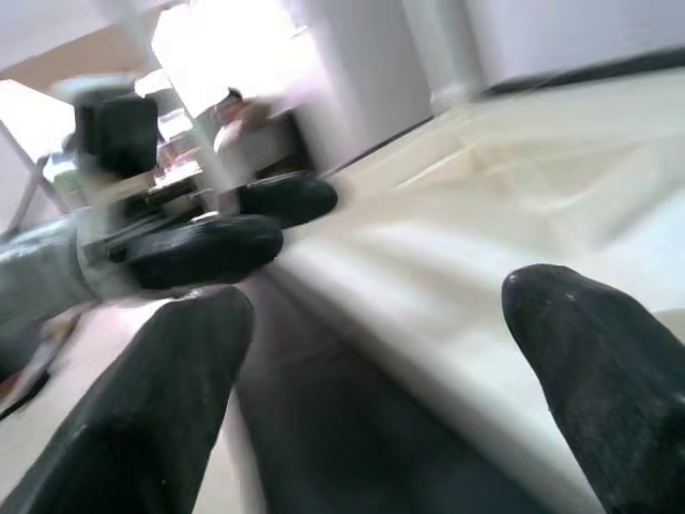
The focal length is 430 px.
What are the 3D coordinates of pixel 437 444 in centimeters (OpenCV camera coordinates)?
(4.2, 8.3, 18.6)

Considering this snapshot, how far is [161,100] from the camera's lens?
0.682ft

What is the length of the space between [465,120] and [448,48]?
9.2 cm

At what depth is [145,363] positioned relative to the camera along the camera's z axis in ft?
0.216

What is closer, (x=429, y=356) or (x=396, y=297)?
(x=429, y=356)

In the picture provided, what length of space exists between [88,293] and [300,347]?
0.418 ft

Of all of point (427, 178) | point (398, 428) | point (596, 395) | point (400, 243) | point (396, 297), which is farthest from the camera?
point (427, 178)

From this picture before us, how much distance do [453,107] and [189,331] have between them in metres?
0.573

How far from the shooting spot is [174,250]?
173 mm

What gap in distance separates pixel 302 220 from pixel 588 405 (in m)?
0.192

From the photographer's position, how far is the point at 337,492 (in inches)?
7.07

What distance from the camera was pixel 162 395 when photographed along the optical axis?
6.3 cm

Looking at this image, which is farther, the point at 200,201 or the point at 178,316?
the point at 200,201

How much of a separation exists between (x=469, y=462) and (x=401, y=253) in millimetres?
201

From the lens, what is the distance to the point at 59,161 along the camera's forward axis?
20.9cm

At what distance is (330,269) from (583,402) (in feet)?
0.980

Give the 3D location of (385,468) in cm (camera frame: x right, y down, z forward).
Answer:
(1.9, 9.2, 18.3)

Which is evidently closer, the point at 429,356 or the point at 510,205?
the point at 429,356

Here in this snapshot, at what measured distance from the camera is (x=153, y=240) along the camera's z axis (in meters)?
0.183

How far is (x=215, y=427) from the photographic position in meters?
0.080

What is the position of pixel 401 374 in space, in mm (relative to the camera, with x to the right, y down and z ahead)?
(32, 64, 226)

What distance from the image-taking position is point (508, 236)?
12.02 inches

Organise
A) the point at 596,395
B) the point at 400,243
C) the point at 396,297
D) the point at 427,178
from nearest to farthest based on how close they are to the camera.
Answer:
the point at 596,395 < the point at 396,297 < the point at 400,243 < the point at 427,178
